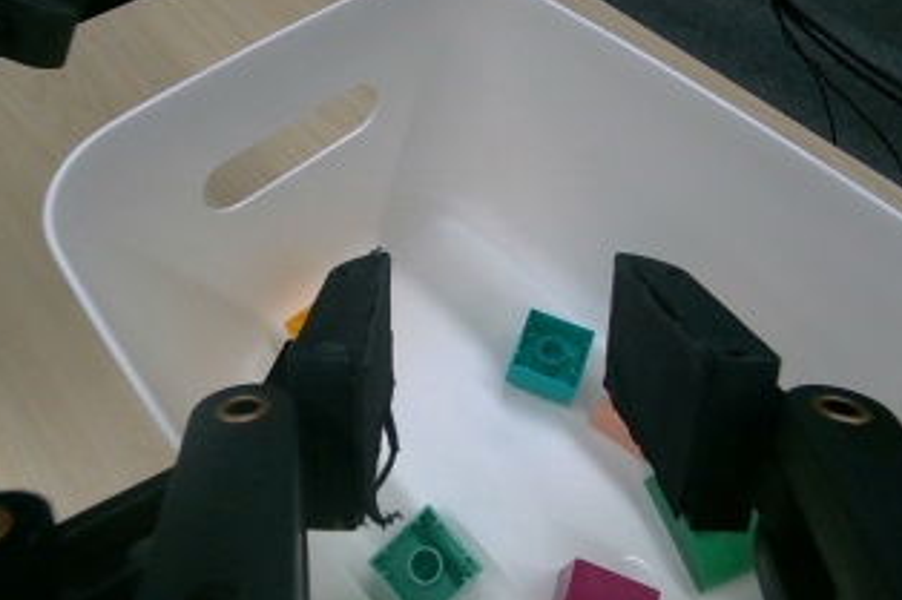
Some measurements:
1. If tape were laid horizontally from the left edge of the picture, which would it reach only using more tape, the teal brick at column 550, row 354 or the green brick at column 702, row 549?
the green brick
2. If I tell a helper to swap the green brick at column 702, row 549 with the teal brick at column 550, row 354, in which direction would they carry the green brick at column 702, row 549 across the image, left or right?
left
